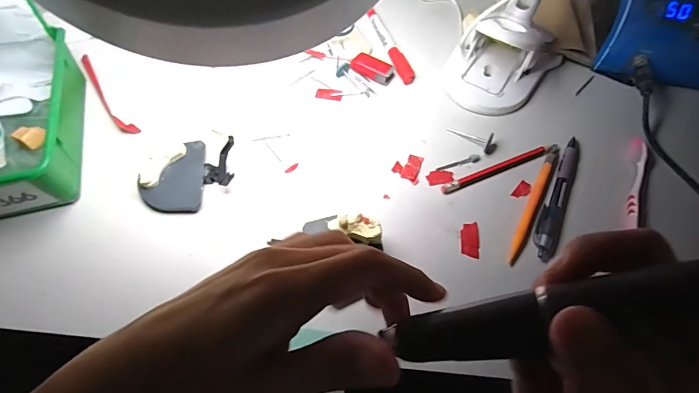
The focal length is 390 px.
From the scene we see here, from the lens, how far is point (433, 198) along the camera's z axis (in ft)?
1.196

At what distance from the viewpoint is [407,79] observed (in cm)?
42.9

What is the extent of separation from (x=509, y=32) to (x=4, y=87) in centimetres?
49.6

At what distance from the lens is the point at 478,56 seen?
17.14 inches

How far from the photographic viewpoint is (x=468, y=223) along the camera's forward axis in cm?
35.2

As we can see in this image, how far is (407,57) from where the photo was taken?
0.442 meters

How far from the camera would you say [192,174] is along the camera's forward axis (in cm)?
35.2

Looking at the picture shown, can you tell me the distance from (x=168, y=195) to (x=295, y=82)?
179 millimetres

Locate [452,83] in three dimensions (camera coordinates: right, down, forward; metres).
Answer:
(0.112, -0.123, 0.424)

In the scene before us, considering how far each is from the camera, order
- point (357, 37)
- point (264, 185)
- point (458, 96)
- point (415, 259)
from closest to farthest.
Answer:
point (415, 259), point (264, 185), point (458, 96), point (357, 37)

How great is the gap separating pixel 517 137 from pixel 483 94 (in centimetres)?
5.9

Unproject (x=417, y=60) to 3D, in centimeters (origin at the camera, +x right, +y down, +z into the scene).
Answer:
(7.7, -15.4, 44.0)

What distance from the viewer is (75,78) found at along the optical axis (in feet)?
1.245

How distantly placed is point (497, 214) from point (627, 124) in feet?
0.610

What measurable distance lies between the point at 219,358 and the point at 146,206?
237mm

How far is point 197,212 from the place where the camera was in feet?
1.149

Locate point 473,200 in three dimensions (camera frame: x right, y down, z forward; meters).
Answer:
(0.116, 0.004, 0.365)

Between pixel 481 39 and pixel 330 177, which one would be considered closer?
pixel 330 177

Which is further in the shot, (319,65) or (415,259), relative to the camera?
(319,65)

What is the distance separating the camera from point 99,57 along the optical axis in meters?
0.423

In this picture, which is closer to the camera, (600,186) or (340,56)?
(600,186)

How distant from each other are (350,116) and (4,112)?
1.101 feet

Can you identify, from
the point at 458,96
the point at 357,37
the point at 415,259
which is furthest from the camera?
the point at 357,37
